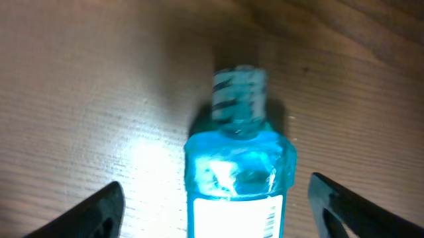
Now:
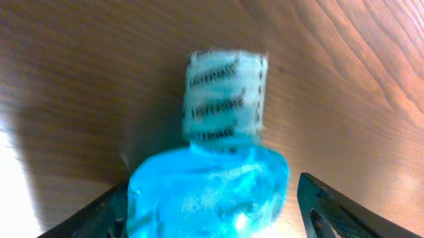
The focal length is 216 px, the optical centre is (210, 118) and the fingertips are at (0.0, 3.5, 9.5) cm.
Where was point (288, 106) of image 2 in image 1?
[318, 99]
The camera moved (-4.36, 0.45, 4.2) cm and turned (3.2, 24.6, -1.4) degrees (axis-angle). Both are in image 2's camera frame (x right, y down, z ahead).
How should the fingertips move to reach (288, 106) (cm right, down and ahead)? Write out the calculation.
In image 1: (318, 99)
Lens distortion: small
With the camera's turn undone = (318, 99) rotated by (-3.2, -24.6, 1.4) degrees = (217, 114)
Shift in x = 217 − 288 = -71 px
Pixels from centre = 217 − 210 = 7 px
Depth = (focal length × move right − pixels from centre × move ahead) ÷ shift = (216 × (-4.36) − 7 × 4.2) ÷ (-71) = (-941.76 − 29.4) ÷ (-71) = -971.16 ÷ (-71) = 13.7 cm
Right of the camera = (x − centre x) × depth ÷ focal length = (288 − 210) × 13.7 ÷ 216 = 4.9 cm
Down from the camera = (y − centre y) × depth ÷ focal length = (106 − 118) × 13.7 ÷ 216 = -0.8 cm
From the fingertips = (right, down, depth) − fingertips = (4.9, -0.8, 13.7) − (0.0, 3.5, 9.5) = (4.9, -4.3, 4.2) cm
Is that point where the fingertips would close? no
